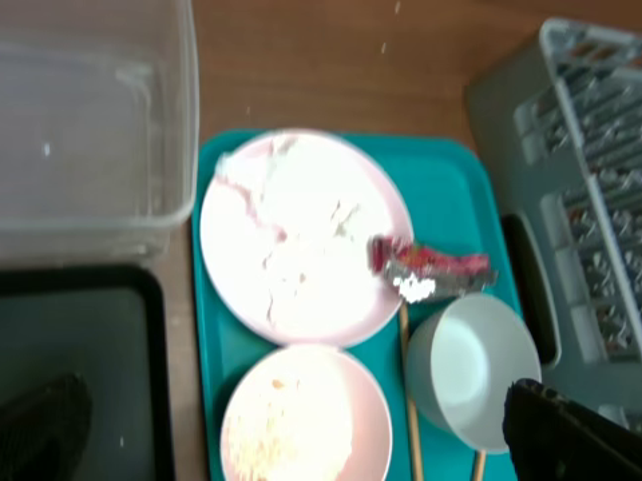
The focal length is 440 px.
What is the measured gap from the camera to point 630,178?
53.6 cm

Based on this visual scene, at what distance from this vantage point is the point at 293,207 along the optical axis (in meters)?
0.372

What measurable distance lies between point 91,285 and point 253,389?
0.135 meters

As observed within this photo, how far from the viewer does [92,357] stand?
0.289 metres

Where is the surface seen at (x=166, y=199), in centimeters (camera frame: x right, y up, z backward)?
(-12.1, 3.2, -33.4)

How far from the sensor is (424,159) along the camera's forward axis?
0.450 metres

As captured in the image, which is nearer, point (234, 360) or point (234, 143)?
point (234, 360)

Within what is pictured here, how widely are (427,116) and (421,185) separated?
87 millimetres

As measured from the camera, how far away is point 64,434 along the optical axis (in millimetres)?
82

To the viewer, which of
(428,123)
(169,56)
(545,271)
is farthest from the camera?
(428,123)

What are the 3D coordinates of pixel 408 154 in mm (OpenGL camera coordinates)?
(87, 87, -440)

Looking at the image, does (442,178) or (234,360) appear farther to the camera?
(442,178)

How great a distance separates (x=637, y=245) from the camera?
51.7cm

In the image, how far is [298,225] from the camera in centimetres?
36.9

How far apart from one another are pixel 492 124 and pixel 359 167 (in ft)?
0.590

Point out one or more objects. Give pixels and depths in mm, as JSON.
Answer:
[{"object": "cream bowl", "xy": [305, 414], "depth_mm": 317}, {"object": "plate", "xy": [298, 234], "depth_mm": 366}]

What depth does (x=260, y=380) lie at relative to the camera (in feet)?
1.017

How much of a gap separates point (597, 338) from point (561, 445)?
36.2cm
